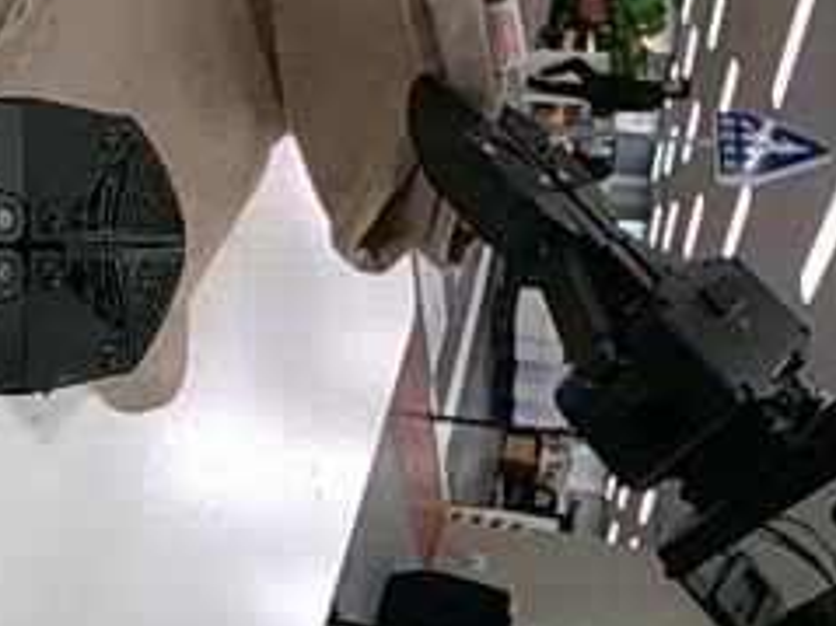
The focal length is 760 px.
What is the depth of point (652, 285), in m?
0.263
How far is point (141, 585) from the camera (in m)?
0.389
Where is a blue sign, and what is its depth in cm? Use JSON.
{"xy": [764, 152], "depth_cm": 325.5}
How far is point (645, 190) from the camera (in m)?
8.757
